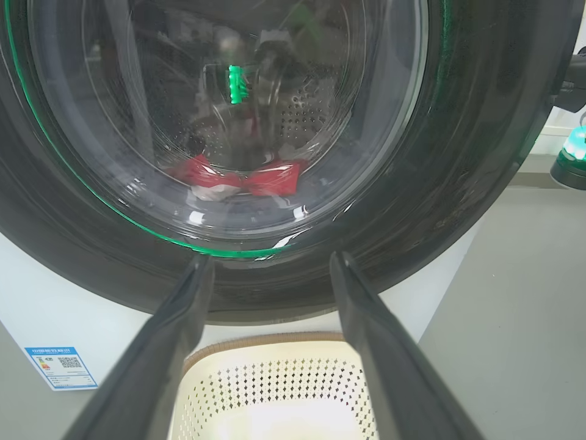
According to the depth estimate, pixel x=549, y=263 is eight hundred seventy-four millimetres from the camera.
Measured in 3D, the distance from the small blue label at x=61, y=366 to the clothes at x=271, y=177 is four hundred fourteen millimetres.
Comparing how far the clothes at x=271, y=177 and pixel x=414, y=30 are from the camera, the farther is the clothes at x=271, y=177.
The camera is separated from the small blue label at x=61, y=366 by three hundred ninety-six millimetres.
